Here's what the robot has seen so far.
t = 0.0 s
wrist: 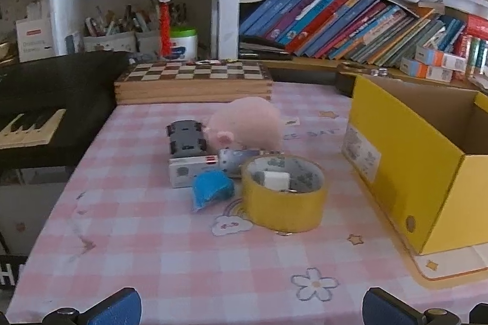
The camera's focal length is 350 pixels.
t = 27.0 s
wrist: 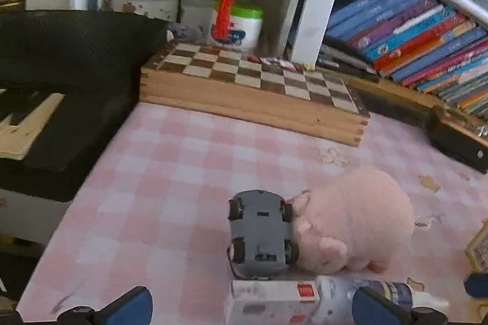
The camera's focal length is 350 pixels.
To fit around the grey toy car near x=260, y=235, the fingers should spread 41mm.
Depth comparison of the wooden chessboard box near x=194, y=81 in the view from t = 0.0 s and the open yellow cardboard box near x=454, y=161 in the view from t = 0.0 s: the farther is the wooden chessboard box.
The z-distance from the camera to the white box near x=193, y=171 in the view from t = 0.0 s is 380mm.
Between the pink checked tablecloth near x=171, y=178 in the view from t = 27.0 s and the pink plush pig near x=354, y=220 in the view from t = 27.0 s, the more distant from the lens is the pink checked tablecloth.
